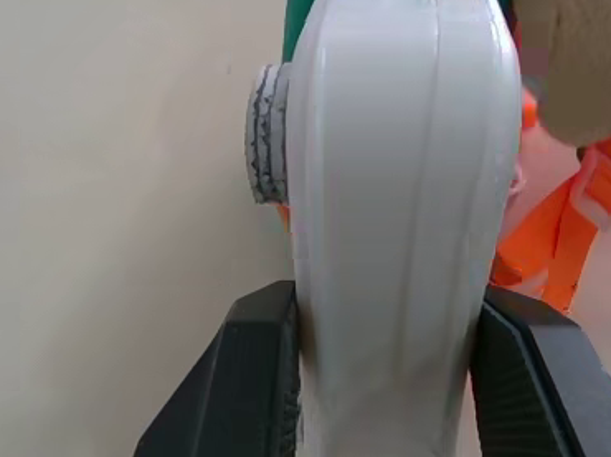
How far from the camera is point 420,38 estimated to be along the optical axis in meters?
0.074

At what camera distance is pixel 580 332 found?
71 millimetres

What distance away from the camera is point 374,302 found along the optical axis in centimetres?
8.0

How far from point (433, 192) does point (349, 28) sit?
0.070ft

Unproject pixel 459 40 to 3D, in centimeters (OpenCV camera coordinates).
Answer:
(1.8, -2.1, 7.4)

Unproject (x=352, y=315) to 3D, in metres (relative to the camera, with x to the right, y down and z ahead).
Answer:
(0.006, 0.011, 0.082)

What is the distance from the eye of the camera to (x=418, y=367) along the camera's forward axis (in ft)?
0.281

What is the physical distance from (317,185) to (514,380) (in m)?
0.031

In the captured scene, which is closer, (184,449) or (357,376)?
(184,449)

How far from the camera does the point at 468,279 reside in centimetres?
7.8

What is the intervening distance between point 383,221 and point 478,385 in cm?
2.8

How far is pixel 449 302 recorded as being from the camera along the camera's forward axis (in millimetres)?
80

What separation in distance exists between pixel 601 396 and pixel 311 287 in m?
0.036

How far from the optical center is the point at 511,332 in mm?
73

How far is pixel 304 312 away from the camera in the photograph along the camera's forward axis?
3.35 inches

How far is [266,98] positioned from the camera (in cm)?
10.0

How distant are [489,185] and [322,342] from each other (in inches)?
1.17

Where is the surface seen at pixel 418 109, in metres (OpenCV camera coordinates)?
(0.012, -0.013, 0.072)

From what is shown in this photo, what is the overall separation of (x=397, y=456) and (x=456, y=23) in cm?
6.4
